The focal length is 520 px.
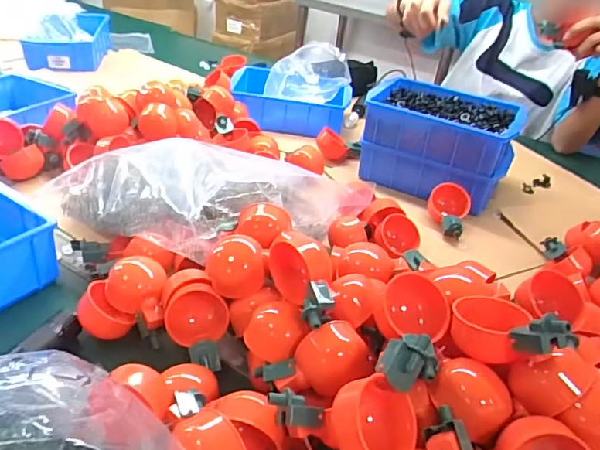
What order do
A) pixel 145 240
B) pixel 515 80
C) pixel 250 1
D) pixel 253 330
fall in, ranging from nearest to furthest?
pixel 253 330
pixel 145 240
pixel 515 80
pixel 250 1

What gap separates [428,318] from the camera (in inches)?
18.19

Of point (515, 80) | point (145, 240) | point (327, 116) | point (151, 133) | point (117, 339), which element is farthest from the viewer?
point (515, 80)

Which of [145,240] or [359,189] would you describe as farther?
[359,189]

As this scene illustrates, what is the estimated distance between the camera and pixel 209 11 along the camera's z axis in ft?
8.480

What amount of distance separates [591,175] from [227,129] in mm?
699

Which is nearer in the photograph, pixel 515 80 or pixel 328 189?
pixel 328 189

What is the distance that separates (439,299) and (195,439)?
0.769 feet

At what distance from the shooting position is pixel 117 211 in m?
0.633

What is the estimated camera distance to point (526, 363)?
41.0cm

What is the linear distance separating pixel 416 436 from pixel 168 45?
6.588 ft

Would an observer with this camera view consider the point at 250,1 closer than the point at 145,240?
No

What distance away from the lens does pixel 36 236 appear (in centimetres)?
57.8

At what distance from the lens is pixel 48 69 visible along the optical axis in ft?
4.150

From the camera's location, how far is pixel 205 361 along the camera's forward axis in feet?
1.722

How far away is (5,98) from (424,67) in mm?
1598

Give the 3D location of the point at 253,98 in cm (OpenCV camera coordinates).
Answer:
(-9.3, -25.0, 102.3)

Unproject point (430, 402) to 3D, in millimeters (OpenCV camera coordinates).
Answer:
(102, 139, 405)

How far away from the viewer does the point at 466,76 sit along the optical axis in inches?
49.35

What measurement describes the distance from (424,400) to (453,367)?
0.037m

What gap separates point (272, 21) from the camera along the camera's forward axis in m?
2.458

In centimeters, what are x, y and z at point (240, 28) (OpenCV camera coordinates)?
(-29.5, -96.9, 254.3)

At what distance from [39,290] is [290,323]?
343 mm
